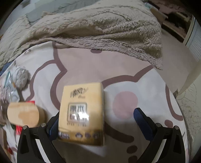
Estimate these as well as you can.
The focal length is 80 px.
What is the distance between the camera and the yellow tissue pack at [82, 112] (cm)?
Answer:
~7.8 centimetres.
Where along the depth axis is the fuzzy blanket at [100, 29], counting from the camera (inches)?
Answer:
~5.2 inches.
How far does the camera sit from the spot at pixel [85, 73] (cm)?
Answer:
~14.3 centimetres.
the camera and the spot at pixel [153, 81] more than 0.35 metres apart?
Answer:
No.
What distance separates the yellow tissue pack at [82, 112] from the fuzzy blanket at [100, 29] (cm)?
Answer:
~16.2 centimetres.
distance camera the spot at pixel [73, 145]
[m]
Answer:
~0.083 metres.
